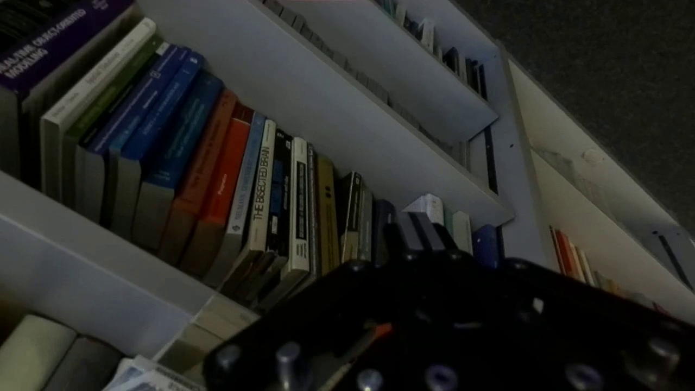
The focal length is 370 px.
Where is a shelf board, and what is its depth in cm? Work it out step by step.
Location: (353, 25)
Endpoints: (372, 78), (410, 34)
Apparent size = sqrt((410 - 372)**2 + (78 - 34)**2) = 58 px
True size ~ 12.4 cm
Distance = focal length * true size / apparent size = 370 * 12.4 / 58 = 79.1 cm
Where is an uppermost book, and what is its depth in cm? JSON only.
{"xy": [49, 58], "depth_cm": 39.7}
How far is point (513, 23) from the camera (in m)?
1.14
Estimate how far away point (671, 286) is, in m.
1.08
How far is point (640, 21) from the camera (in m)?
1.07
